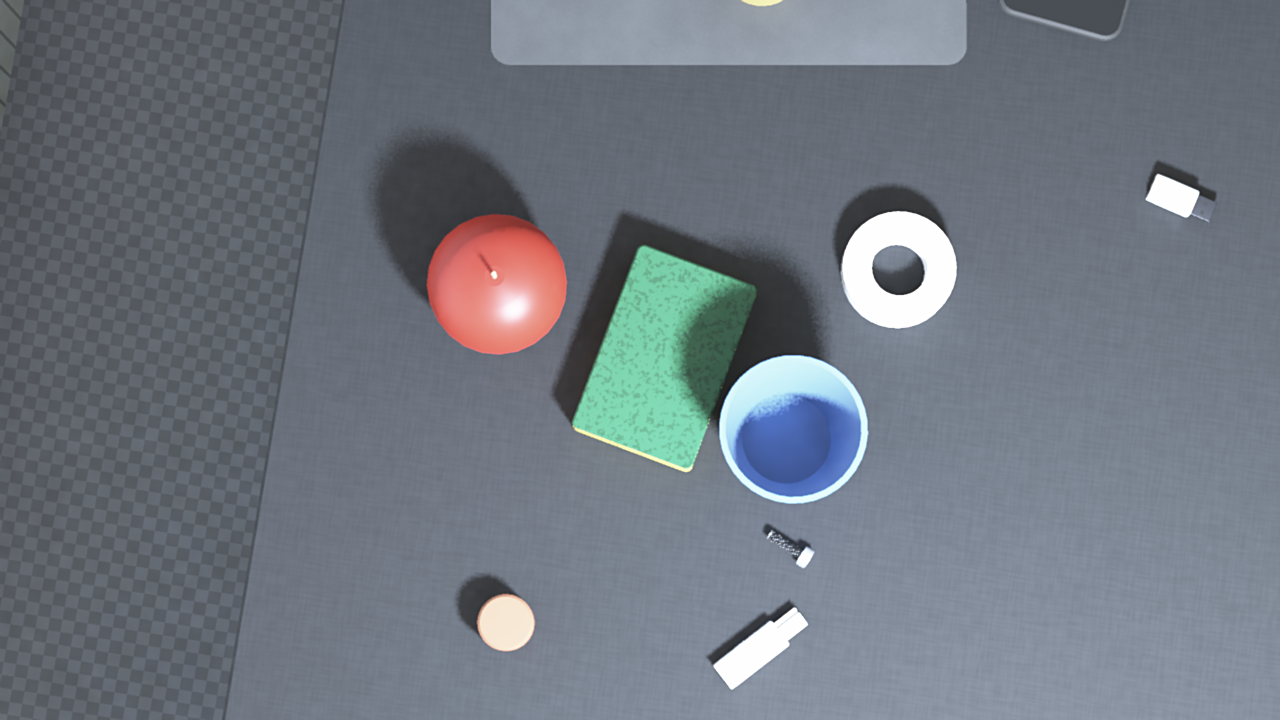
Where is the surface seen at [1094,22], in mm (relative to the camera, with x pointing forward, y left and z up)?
(1840, -259, 192)

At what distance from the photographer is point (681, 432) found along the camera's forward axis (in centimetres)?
179.9

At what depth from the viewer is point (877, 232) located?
181.6 centimetres

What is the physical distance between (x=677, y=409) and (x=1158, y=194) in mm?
299

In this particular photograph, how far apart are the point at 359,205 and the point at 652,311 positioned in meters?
0.179

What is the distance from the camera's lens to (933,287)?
1.813 metres

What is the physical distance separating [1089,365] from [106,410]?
0.931 m

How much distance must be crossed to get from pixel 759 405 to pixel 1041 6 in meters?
0.279

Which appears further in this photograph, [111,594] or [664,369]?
[111,594]

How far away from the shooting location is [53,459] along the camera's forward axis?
247.7 cm

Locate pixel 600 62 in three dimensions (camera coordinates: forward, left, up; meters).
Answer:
(1.844, 0.023, 0.170)

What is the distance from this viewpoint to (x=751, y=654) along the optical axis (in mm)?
1800

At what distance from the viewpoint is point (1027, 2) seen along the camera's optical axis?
1.841 metres

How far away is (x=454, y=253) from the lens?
1.769 m

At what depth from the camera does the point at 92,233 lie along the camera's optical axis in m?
2.494
